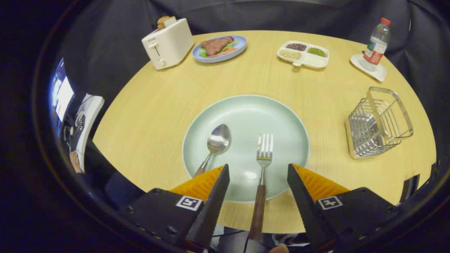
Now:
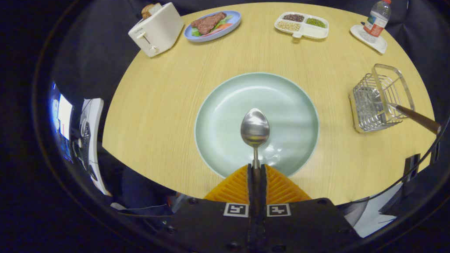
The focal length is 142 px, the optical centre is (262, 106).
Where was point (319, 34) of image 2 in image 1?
[319, 63]
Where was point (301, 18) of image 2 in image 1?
[303, 47]
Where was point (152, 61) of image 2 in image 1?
[158, 73]
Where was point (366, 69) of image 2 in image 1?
[362, 96]
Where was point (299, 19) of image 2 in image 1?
[301, 48]
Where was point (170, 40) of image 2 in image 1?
[178, 57]
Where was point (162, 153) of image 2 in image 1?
[148, 160]
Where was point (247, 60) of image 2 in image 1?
[246, 83]
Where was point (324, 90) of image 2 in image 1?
[318, 116]
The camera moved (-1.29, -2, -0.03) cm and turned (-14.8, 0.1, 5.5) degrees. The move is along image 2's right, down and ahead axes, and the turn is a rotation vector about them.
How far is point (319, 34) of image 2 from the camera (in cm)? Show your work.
Same point in image 1: (319, 63)
Lens distortion: too large to triangulate
Depth ≈ 33.1 cm
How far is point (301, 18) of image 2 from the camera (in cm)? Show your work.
Same point in image 1: (303, 47)
Lens distortion: too large to triangulate
Depth ≈ 37.6 cm
